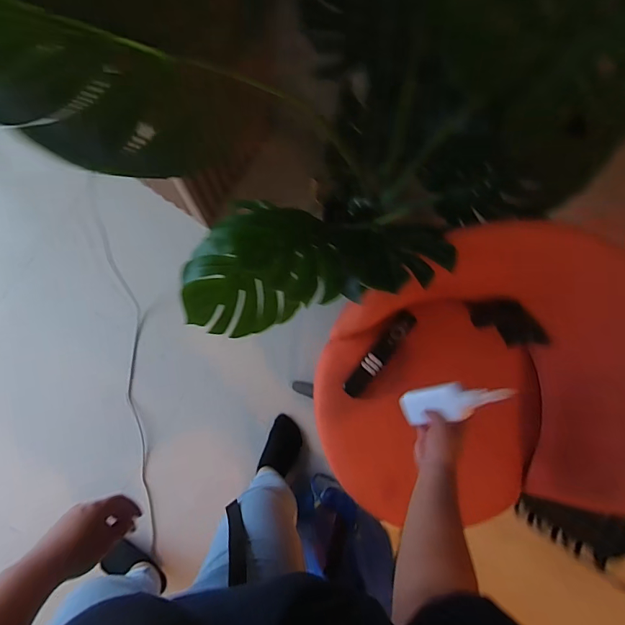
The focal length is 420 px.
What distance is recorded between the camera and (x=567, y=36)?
0.385 metres

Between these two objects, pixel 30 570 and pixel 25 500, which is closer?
pixel 30 570

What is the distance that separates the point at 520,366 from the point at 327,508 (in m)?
0.693

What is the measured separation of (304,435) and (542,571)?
0.765m

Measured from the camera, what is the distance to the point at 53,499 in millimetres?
1341

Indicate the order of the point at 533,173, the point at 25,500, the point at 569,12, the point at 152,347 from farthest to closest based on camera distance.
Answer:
the point at 25,500, the point at 152,347, the point at 533,173, the point at 569,12

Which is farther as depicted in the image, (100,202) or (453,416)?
(100,202)

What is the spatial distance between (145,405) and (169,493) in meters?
0.254

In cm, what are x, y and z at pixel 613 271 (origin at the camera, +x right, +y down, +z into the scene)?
(46.5, -6.3, 65.6)

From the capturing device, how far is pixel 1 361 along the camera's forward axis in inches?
51.11

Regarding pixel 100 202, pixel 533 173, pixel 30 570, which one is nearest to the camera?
pixel 30 570

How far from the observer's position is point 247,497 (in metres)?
0.766

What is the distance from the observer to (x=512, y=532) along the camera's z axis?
1.251 m

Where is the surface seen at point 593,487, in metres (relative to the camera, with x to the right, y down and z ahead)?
(0.496, 0.308, 0.749)

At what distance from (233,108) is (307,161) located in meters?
0.245

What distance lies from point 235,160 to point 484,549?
4.595 feet

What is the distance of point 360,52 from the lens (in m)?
0.655

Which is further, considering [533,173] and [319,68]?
[319,68]

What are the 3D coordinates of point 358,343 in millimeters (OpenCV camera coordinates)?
(90, 60, 835)

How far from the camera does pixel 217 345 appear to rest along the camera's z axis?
48.74 inches

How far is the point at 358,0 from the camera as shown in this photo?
61.9 cm

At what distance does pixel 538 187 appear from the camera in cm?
54.4

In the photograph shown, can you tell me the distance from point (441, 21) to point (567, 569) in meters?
1.319
